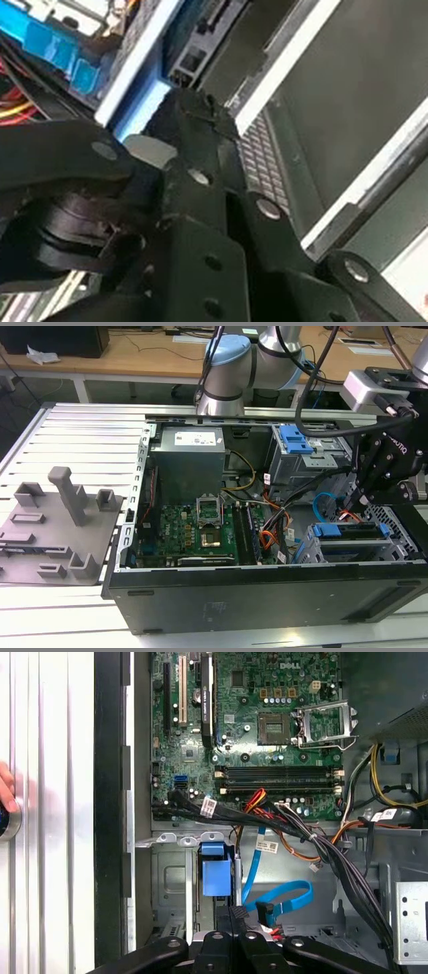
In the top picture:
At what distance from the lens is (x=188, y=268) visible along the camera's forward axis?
8.6 centimetres

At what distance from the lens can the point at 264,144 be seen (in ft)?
0.998

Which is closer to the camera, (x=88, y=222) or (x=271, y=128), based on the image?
(x=88, y=222)

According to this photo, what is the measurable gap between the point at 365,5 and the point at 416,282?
0.233 meters

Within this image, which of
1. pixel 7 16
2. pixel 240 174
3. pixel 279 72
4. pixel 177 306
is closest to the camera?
pixel 177 306

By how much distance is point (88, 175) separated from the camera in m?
0.103

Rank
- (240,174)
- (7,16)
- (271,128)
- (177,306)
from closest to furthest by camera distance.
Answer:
(177,306) → (240,174) → (7,16) → (271,128)

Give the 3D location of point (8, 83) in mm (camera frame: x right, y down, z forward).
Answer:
(-102, -38, 305)

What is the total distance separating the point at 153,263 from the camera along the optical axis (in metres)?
0.091

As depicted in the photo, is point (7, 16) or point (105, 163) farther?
point (7, 16)

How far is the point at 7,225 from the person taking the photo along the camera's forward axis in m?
0.103

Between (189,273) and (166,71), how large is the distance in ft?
0.386

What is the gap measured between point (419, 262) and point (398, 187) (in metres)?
0.274

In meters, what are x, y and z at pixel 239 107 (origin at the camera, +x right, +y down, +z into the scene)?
(0.008, -0.017, 0.201)

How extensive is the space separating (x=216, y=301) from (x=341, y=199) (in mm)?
129

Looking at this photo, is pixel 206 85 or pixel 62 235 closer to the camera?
pixel 62 235

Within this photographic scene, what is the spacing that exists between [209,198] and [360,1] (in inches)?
8.79

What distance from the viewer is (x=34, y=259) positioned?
4.10 inches

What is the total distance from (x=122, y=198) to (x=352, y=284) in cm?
4.4

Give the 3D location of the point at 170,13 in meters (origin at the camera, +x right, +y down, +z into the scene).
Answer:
(-0.013, -0.044, 0.189)

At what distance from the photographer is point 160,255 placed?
91 mm

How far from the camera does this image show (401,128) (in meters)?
0.193

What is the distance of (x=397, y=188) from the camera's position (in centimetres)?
19.7
